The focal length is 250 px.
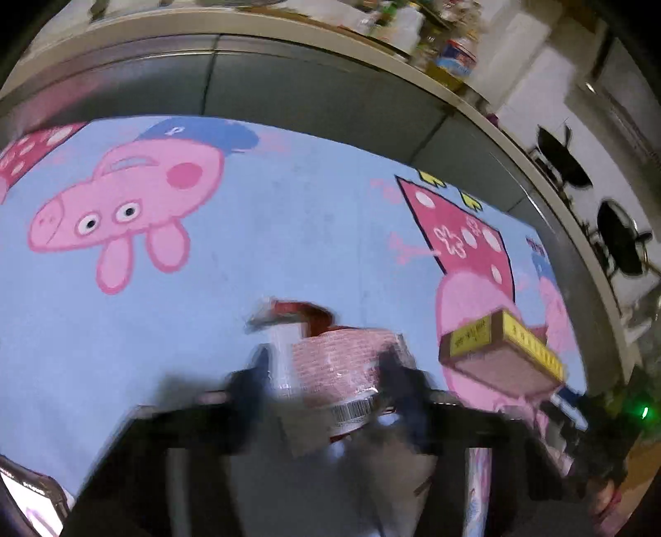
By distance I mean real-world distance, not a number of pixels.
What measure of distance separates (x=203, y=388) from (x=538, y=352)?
0.214 meters

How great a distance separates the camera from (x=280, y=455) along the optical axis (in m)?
0.103

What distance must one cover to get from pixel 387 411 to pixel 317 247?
11.5cm

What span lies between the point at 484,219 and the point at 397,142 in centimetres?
53.0

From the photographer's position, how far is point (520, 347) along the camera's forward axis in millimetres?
125

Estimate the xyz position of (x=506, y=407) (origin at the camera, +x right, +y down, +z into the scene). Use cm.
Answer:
(17.1, 11.7, 17.3)

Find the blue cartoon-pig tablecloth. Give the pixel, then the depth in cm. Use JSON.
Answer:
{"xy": [256, 240], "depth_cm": 16.0}

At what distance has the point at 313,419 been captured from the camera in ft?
0.360

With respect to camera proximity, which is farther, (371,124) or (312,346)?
(371,124)

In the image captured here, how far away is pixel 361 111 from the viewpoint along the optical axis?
21.18 inches

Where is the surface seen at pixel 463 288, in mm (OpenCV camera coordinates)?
(133, 4, 220)

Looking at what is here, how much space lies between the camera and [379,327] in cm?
16.2

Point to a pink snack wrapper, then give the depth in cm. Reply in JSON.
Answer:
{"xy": [334, 367], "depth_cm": 11.7}

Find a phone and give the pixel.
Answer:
[28, 504]

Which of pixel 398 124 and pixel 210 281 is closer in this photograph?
pixel 210 281

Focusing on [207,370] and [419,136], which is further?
[419,136]

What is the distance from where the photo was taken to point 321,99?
455 mm

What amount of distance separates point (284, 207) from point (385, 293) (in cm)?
9.8

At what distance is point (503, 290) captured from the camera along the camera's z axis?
255 millimetres

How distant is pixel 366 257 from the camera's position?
0.619 ft
